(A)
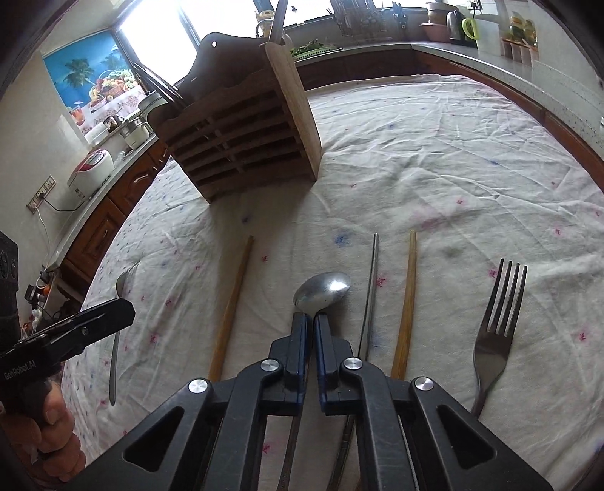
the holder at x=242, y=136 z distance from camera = 186 mm.
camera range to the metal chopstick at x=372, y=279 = 136 mm.
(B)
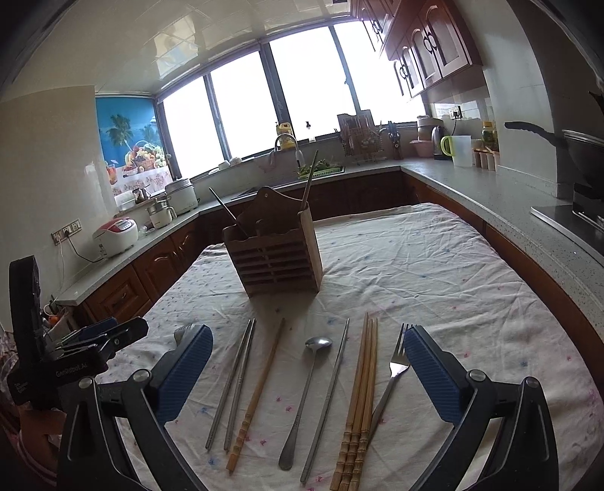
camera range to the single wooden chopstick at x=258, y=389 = 241 mm.
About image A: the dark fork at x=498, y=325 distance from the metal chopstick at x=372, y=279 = 82 mm.
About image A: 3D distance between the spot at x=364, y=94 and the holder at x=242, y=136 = 295 mm.
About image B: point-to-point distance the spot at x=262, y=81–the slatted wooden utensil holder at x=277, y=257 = 2176 mm.
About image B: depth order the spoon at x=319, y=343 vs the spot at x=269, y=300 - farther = The spot at x=269, y=300.
